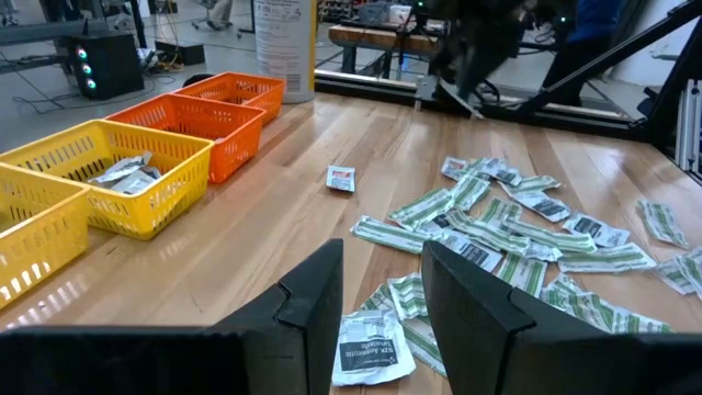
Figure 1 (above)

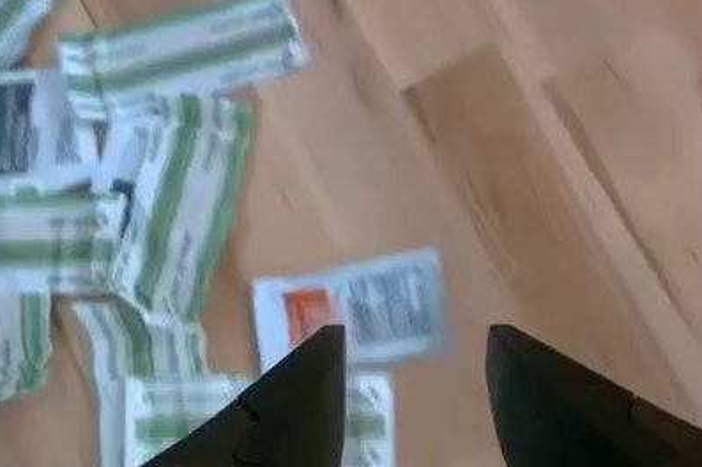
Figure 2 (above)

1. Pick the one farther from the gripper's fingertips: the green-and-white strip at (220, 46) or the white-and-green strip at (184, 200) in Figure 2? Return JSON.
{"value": "green-and-white strip"}
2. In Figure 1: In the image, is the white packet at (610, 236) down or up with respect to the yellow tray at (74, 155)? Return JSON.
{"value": "down"}
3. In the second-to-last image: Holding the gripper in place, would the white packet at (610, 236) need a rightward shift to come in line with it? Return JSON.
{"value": false}
